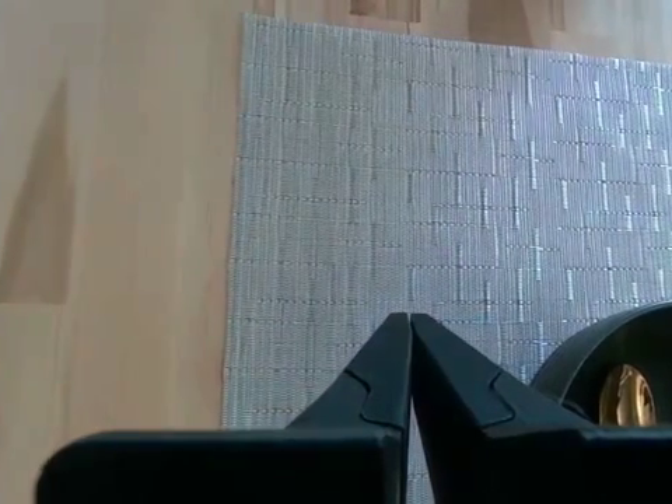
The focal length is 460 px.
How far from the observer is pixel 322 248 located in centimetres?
24.2

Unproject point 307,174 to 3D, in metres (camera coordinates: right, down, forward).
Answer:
(-0.015, -0.042, 0.248)

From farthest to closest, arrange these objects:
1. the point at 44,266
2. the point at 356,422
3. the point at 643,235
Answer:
the point at 643,235 → the point at 44,266 → the point at 356,422

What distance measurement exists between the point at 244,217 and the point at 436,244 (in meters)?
0.104

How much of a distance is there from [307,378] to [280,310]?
0.037 metres

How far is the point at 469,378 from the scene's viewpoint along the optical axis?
7.0 cm

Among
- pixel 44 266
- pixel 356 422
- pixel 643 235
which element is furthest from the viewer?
pixel 643 235

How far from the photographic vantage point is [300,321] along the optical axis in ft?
0.768

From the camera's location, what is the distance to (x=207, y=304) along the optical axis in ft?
0.756

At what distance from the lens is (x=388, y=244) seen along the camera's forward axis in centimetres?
24.6

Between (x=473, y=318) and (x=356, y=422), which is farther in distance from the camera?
(x=473, y=318)

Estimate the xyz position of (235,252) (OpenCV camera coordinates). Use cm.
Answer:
(-5.1, 0.0, 23.6)

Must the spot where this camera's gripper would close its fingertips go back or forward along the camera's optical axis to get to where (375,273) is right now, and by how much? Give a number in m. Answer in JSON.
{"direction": "forward", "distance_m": 0.135}

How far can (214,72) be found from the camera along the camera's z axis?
251mm

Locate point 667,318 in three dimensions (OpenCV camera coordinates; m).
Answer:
(0.151, 0.030, 0.195)

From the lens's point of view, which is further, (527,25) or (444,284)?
(527,25)

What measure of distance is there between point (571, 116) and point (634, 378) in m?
0.159

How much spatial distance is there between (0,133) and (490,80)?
0.870 feet

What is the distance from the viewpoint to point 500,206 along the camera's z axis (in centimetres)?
25.8

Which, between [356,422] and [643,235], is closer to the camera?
[356,422]

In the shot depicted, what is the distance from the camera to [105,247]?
22.9cm

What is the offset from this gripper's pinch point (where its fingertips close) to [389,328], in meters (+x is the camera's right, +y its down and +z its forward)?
(-0.007, -0.003, -0.014)

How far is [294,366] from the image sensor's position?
0.754 feet

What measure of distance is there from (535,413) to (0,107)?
0.276m

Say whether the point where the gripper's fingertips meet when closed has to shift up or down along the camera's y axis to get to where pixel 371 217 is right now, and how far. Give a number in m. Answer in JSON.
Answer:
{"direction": "up", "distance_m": 0.038}

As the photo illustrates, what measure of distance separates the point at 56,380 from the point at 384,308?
159mm

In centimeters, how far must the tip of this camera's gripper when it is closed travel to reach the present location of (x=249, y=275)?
14.1
